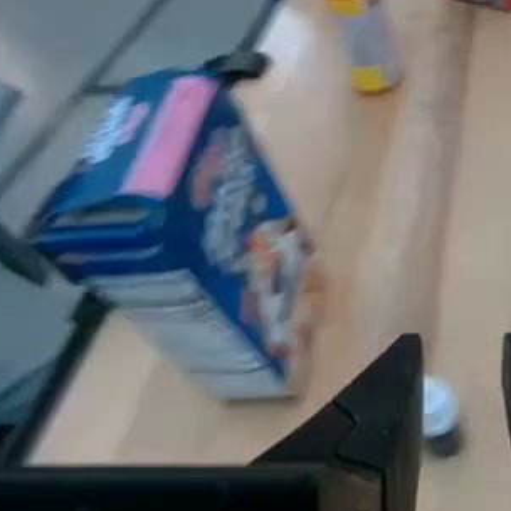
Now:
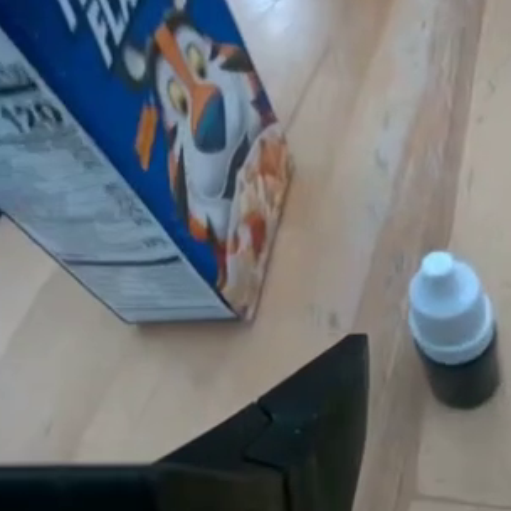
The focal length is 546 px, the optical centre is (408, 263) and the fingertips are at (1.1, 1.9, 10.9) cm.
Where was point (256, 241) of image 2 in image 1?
[305, 343]
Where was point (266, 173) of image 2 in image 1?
[310, 291]
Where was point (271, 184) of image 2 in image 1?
[313, 298]
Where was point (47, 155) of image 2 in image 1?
[203, 326]
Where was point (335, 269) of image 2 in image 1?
[358, 360]
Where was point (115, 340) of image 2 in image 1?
[211, 413]
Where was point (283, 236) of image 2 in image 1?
[321, 333]
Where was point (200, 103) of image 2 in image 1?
[273, 265]
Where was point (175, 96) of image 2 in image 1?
[260, 270]
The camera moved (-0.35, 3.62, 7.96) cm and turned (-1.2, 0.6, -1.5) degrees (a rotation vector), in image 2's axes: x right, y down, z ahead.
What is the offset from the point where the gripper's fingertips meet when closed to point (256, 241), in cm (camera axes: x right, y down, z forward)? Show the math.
Match in image 1: (305, 343)
Lens distortion: small
Without the rotation = (305, 343) rotated by (1.2, -0.6, 1.5) degrees = (297, 329)
Disparity in y = 329 − 241 = 88 px
Pixels from centre = 329 − 263 = 66 px
Depth = (focal length × move down − pixels from centre × move ahead) / disparity = (546 × 3.62 − 66 × 7.96) / 88 = (1976.52 − 525.36) / 88 = 1451.16 / 88 = 16.5 cm
Right of the camera = (x − centre x) × depth / focal length = (256 − 408) × 16.5 / 546 = -4.6 cm
Down from the camera = (y − centre y) × depth / focal length = (241 − 263) × 16.5 / 546 = -0.7 cm
Offset = (right, down, depth) − fingertips = (-4.6, -0.7, 16.5) − (1.1, 1.9, 10.9) = (-5.7, -2.6, 5.6) cm
If I closed now, would that point be between the fingertips? no
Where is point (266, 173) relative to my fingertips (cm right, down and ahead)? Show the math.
Match in image 1: (310, 291)
Lens distortion: small
Without the rotation = (310, 291) rotated by (1.2, -0.6, 1.5) degrees = (304, 277)
Disparity in y = 277 − 173 = 104 px
Pixels from centre = 277 − 263 = 14 px
Depth = (focal length × move down − pixels from centre × move ahead) / disparity = (546 × 3.62 − 14 × 7.96) / 104 = (1976.52 − 111.44) / 104 = 1865.08 / 104 = 17.9 cm
Right of the camera = (x − centre x) × depth / focal length = (266 − 408) × 17.9 / 546 = -4.7 cm
Down from the camera = (y − centre y) × depth / focal length = (173 − 263) × 17.9 / 546 = -3.0 cm
Offset = (right, down, depth) − fingertips = (-4.7, -3.0, 17.9) − (1.1, 1.9, 10.9) = (-5.8, -4.9, 7.0) cm
If I closed now, would that point be between the fingertips? no
